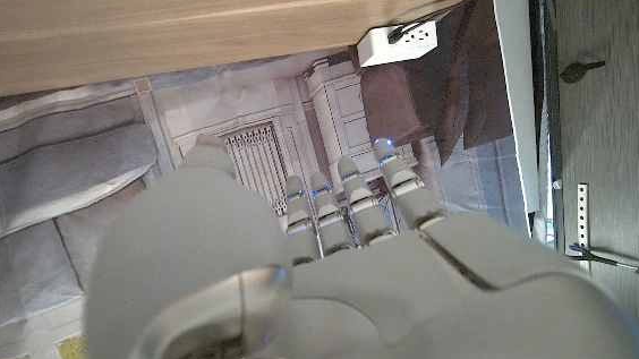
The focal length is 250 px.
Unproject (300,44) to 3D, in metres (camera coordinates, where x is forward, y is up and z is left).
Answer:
(0.496, 0.242, 0.038)

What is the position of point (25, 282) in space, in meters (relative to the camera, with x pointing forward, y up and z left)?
(0.430, -0.177, 0.551)

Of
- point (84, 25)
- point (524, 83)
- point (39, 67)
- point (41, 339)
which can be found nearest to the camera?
point (84, 25)

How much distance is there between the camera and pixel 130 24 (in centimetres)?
31.0

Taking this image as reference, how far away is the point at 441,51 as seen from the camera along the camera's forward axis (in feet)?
2.040

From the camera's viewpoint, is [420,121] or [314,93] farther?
[420,121]

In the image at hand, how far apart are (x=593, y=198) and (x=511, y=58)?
2.625 feet

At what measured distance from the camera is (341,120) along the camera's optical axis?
0.563 meters

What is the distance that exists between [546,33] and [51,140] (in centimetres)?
212.2

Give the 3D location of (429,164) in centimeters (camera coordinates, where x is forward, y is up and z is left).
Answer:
(62.2, 3.2, -26.1)

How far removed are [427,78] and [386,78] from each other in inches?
4.29

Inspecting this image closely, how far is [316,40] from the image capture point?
491 millimetres

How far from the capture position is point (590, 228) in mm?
1427

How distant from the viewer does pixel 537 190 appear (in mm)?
1636

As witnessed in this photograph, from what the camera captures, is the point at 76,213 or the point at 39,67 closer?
the point at 39,67

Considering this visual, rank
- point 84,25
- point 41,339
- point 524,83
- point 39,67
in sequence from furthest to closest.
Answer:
1. point 524,83
2. point 41,339
3. point 39,67
4. point 84,25

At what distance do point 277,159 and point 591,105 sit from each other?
1664mm

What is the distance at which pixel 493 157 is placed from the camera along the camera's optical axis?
2.141ft

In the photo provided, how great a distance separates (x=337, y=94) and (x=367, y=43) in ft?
0.349

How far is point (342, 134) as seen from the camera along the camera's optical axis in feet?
1.852

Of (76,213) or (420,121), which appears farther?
(420,121)

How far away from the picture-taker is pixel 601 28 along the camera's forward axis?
127.7cm

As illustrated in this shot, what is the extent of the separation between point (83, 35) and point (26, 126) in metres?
0.279
